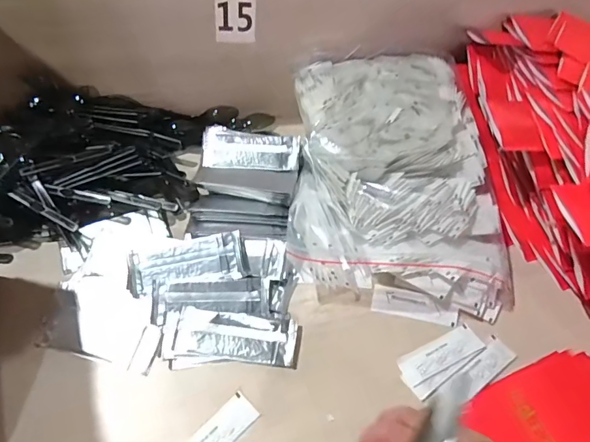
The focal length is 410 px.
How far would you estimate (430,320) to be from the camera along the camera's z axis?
448 millimetres

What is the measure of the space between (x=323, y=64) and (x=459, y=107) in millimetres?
188

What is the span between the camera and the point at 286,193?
0.497 metres

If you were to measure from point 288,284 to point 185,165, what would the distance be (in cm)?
23.6

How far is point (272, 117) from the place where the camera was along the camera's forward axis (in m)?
0.625

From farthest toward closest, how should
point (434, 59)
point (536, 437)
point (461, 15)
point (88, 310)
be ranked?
point (461, 15) > point (434, 59) > point (88, 310) > point (536, 437)

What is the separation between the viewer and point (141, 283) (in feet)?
1.464

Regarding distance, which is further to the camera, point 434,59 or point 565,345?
point 434,59

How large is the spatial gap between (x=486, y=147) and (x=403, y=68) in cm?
15.4

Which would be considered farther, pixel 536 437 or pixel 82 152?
pixel 82 152

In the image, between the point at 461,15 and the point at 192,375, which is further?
the point at 461,15

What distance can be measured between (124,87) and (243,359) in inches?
15.55

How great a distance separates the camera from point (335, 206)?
1.581 feet

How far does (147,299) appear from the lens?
17.42 inches

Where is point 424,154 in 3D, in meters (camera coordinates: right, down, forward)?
(0.154, -0.079, 0.491)

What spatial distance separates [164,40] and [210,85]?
82 mm

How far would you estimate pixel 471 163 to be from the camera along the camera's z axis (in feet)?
1.614

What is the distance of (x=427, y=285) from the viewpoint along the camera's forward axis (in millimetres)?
453

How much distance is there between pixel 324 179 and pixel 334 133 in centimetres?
6.2

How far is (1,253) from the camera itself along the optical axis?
474 mm

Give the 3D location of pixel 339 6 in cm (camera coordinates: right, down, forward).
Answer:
(7.9, -38.2, 73.4)

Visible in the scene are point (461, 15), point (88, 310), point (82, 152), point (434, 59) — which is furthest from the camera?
point (461, 15)

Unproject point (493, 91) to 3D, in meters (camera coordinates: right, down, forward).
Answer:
(0.252, -0.165, 0.525)
